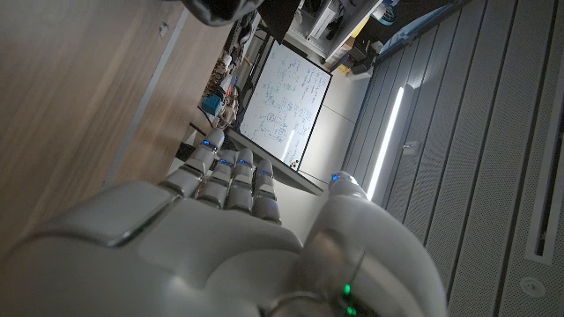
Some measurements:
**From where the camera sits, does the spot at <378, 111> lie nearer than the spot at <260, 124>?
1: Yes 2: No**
2

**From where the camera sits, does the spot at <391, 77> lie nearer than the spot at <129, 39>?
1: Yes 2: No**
2

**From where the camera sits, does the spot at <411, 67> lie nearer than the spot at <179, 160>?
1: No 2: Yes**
1

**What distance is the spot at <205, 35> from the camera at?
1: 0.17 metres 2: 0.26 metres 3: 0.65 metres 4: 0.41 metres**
4

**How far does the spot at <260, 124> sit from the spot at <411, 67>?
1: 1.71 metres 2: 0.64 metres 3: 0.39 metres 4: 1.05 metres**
1

